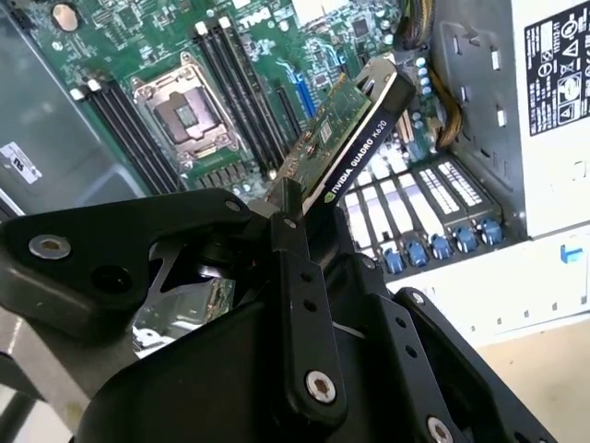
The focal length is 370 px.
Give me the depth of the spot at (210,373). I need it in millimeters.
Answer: Approximately 64 mm.
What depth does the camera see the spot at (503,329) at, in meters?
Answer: That's 0.571 m.
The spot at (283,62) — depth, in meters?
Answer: Roughly 0.334 m from the viewpoint.
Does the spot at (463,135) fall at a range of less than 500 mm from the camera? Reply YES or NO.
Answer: YES
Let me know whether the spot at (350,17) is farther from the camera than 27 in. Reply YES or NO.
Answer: NO
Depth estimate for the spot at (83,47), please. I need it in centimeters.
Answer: I'd say 32.6 cm.
